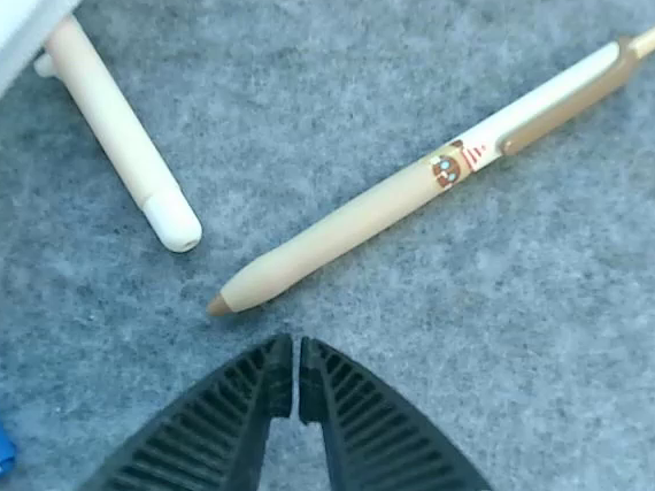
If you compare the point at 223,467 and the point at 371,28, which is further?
the point at 371,28

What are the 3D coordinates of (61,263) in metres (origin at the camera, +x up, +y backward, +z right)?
(-0.005, -0.144, -0.074)

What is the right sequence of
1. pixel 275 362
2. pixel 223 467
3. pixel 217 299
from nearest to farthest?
1. pixel 223 467
2. pixel 275 362
3. pixel 217 299

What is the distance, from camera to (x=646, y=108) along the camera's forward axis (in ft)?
0.483

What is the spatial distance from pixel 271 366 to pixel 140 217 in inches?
2.48

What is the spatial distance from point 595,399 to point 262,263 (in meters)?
0.094

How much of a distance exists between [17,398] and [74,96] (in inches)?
3.32

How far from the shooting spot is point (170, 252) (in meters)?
0.144

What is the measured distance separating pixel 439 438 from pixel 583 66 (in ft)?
0.360

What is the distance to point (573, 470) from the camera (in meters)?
0.132

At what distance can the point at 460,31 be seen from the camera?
0.501 ft

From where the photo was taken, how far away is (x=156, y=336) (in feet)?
0.462

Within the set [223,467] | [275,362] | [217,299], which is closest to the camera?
[223,467]

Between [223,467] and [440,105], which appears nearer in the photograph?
[223,467]

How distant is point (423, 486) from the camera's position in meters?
0.080

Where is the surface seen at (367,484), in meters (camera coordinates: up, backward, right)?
(-0.038, -0.081, 0.006)

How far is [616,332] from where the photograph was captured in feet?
0.452

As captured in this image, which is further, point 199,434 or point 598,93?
point 598,93

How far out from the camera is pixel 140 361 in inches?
5.50

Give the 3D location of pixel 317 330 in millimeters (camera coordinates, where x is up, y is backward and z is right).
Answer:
(-23, -140, -3)

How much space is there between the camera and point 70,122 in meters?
0.151

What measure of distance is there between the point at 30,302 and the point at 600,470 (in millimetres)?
158
